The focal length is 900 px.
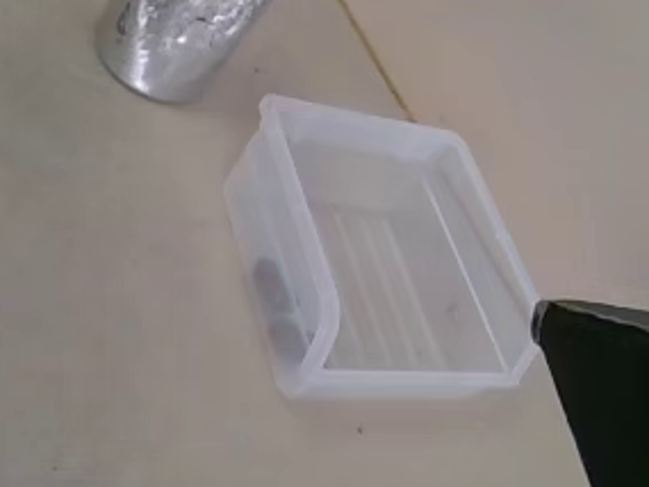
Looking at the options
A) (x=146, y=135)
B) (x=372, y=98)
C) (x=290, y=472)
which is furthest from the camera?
(x=372, y=98)

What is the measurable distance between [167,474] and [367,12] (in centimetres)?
29.4

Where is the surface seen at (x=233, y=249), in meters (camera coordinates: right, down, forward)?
(-0.033, 0.002, 0.325)

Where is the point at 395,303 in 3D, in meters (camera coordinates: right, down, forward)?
(0.027, 0.023, 0.354)

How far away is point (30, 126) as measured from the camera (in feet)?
0.998

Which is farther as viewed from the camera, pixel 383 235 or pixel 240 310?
pixel 383 235

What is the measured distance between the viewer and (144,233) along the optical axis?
0.305 metres

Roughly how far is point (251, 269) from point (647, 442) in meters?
0.238

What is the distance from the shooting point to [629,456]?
9.1 cm

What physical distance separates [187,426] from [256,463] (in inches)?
0.96

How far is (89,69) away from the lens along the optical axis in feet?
1.109

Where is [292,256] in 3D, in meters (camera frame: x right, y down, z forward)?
(-0.011, 0.004, 0.295)

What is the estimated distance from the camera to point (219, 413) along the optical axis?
0.918 feet

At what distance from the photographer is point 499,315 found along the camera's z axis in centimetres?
34.0

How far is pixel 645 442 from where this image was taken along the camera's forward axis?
8.8cm

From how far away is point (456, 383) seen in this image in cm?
31.2

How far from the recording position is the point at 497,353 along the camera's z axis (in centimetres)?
33.5

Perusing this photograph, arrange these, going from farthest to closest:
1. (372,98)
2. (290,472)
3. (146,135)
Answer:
1. (372,98)
2. (146,135)
3. (290,472)

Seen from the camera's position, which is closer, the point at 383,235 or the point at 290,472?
the point at 290,472

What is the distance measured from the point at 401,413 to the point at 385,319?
0.038 m

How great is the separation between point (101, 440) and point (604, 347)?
0.186m

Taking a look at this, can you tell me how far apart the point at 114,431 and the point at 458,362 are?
5.54 inches

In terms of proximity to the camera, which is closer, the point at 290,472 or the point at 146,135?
the point at 290,472
